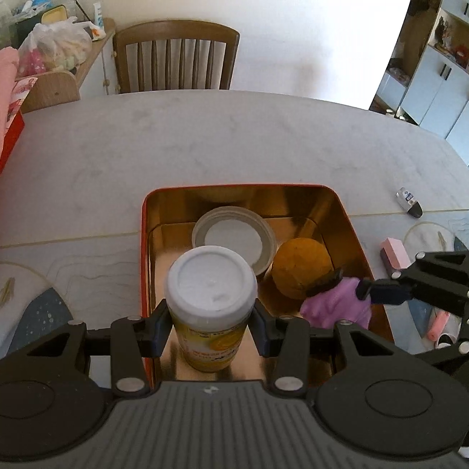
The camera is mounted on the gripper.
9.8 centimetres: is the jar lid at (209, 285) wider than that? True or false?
False.
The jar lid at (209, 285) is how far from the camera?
12.0 centimetres or so.
